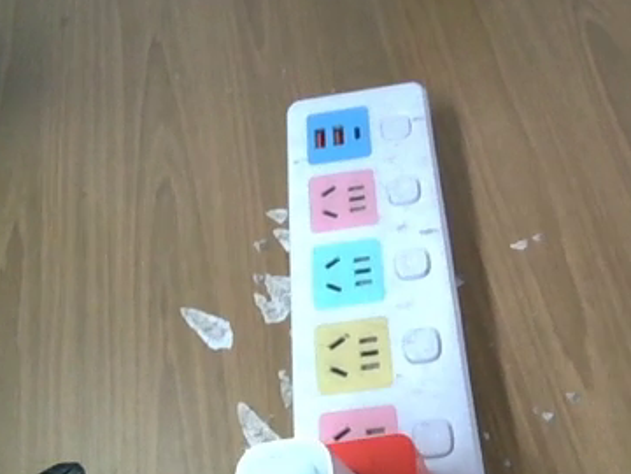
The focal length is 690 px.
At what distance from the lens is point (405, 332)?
1.002 feet

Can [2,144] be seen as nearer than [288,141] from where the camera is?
No

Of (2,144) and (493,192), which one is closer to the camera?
(493,192)

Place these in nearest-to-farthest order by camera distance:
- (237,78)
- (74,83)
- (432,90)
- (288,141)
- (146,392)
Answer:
(146,392)
(288,141)
(432,90)
(237,78)
(74,83)

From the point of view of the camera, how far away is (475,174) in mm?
377

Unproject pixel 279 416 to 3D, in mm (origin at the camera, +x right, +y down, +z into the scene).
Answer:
(-17, 86, 331)

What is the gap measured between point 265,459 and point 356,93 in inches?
9.54

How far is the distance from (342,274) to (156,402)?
4.48 inches

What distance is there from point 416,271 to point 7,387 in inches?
8.73

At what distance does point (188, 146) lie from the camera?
0.432m

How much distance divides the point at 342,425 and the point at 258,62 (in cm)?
26.0

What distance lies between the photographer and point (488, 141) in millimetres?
387

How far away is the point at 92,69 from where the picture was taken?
1.597ft

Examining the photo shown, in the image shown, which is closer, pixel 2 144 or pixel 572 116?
pixel 572 116

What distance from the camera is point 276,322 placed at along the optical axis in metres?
0.357

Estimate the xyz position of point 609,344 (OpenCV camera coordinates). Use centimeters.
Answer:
(14.0, 5.1, 31.1)

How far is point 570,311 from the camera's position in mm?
324

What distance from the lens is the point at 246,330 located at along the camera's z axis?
35.9 cm

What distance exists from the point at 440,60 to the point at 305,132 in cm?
10.9

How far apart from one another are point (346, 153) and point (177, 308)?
12.1cm

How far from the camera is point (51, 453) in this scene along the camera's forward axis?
348mm

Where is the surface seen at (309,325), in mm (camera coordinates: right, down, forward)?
(-2, 41, 319)

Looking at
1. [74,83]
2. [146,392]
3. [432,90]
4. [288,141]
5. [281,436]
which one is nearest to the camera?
[281,436]
